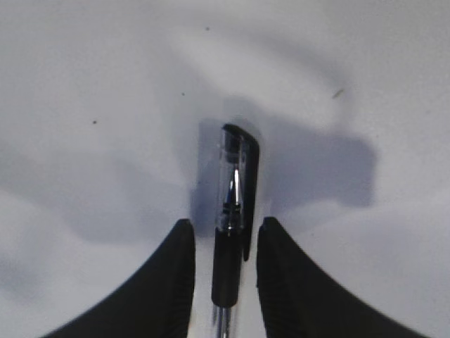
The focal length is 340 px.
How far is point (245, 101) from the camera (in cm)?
11.3
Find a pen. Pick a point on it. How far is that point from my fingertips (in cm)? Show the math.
Where the fingertips would meet: at (223, 228), depth ≈ 12.1 cm
Pen: at (240, 149), depth ≈ 11.1 cm
Forward = object depth - fingertip depth = 11.1 - 12.1 = -1.0 cm
Right of the fingertips ≈ 0.5 cm
Down from the fingertips ≈ -2.7 cm
Straight-line distance = sqrt(forward^2 + right^2 + down^2) = sqrt((-1.0)^2 + 0.5^2 + (-2.7)^2) = 2.9 cm
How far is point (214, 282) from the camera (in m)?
0.13
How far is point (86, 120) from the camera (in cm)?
11.9
